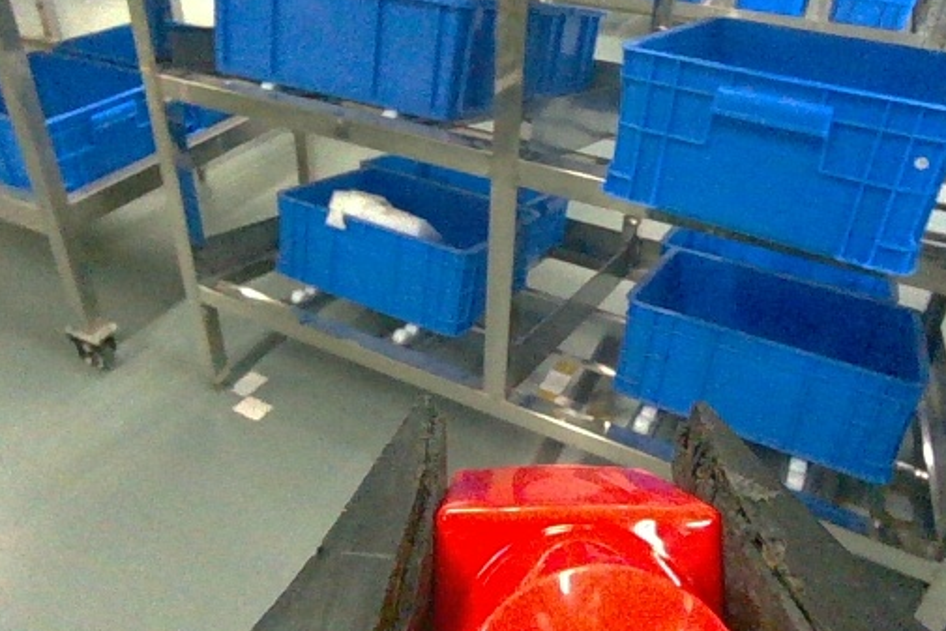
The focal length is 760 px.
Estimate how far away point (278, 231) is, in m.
1.632
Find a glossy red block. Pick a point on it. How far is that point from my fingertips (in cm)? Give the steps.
Where the fingertips would meet: at (553, 430), depth ≈ 10.1 cm
Glossy red block: at (576, 579), depth ≈ 7.0 cm
Forward = object depth − fingertip depth = 7.0 − 10.1 = -3.1 cm
Right of the fingertips ≈ -0.1 cm
Down from the fingertips ≈ 0.7 cm
Straight-line distance = √(forward² + right² + down²) = √((-3.1)² + (-0.1)² + 0.7²) = 3.2 cm
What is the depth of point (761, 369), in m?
1.090
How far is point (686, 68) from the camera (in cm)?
72.9
